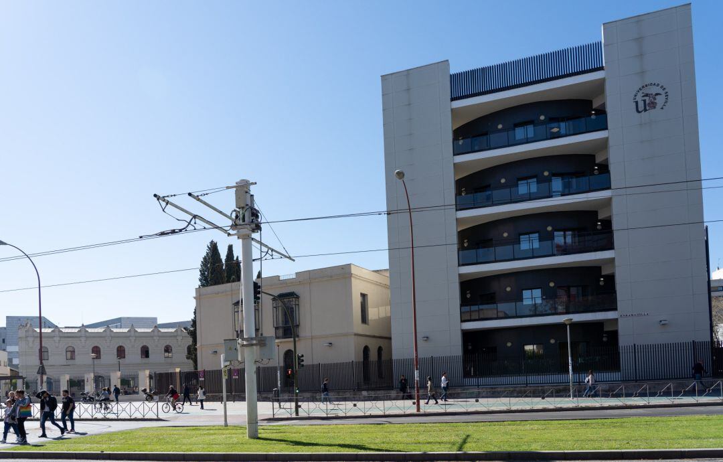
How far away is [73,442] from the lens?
20.3 metres

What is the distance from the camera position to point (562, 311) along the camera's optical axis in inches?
1521

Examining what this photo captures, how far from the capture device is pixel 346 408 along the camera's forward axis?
31.6 m

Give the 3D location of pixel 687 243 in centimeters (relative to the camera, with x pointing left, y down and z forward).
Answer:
(-1729, 66, 3669)

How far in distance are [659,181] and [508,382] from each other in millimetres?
13713

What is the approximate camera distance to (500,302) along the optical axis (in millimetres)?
40312

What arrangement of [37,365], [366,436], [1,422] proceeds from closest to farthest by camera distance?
[366,436] → [1,422] → [37,365]

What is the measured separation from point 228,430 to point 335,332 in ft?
83.8

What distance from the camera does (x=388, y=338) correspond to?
52781 millimetres

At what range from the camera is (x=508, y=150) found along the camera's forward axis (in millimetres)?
41188

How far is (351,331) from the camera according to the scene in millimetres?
47000

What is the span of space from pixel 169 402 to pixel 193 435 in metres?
18.6

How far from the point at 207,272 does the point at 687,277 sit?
4626cm

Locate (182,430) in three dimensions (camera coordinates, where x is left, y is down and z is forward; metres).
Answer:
(5.90, 6.58, 22.77)

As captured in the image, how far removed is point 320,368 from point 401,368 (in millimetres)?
5893

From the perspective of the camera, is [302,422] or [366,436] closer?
[366,436]

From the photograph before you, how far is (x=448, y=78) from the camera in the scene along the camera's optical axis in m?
42.6

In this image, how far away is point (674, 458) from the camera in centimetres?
1292

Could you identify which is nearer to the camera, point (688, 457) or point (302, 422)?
point (688, 457)

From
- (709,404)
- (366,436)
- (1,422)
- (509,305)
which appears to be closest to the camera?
(366,436)

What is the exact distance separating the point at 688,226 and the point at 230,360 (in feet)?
88.6

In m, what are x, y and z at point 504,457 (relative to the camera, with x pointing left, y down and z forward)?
(-2.87, 4.55, 13.88)
